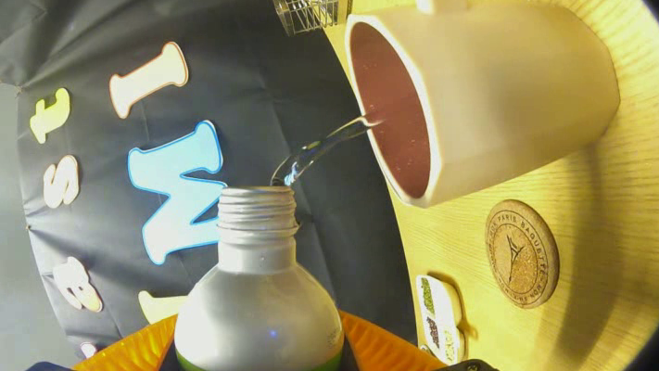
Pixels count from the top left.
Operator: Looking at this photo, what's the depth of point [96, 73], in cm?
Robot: 71.2 cm
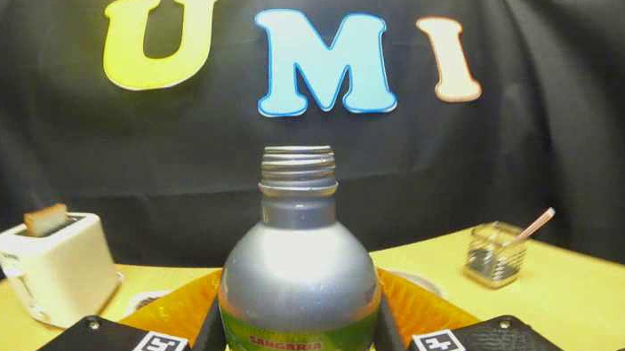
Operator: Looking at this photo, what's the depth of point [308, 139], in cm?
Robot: 61.8 cm
